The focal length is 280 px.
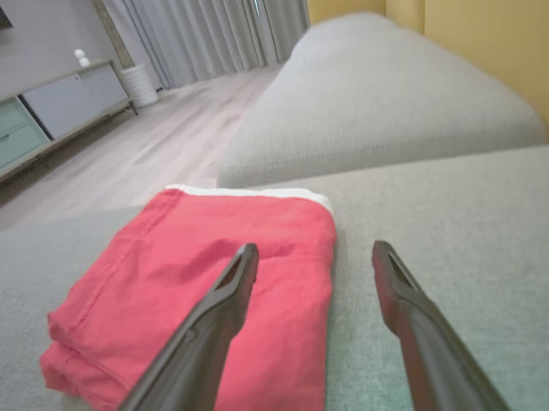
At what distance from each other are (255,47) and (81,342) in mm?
3604

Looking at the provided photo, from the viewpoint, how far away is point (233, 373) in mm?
122

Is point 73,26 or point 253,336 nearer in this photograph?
point 253,336

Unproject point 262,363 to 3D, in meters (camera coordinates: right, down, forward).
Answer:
(-0.006, 0.071, 0.122)

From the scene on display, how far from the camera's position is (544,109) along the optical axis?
0.402 m

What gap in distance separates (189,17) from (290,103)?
334.2 cm

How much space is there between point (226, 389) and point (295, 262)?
0.072 m

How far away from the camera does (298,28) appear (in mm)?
3090

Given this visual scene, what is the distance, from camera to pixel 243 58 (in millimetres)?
3339

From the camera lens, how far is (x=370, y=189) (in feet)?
0.850

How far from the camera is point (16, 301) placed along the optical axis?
0.263 metres

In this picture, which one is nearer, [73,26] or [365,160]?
[365,160]

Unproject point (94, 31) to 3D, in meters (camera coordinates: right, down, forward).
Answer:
(-1.682, -1.635, 2.918)

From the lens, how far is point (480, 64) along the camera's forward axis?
62.8 cm

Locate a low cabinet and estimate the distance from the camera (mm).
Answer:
[30,120], 1947 mm

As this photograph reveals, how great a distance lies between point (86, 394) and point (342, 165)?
393 millimetres

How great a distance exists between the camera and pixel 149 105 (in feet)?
10.240

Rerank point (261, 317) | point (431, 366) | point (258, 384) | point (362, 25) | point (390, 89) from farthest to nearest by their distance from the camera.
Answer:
1. point (362, 25)
2. point (390, 89)
3. point (261, 317)
4. point (258, 384)
5. point (431, 366)
